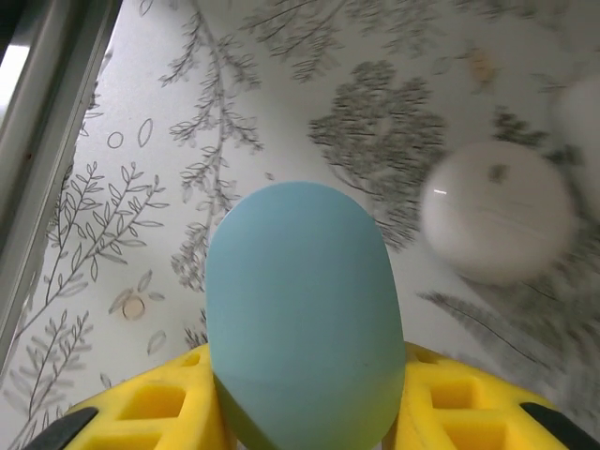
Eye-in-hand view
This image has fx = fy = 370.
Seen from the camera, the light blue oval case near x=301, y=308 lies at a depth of 7 centimetres.
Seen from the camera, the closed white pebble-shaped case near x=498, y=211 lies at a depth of 12 centimetres.
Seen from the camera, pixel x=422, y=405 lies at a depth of 6 centimetres.
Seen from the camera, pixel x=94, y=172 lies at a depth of 13 centimetres.
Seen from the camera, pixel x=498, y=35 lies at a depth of 15 centimetres.
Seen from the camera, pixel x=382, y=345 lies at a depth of 7 centimetres.
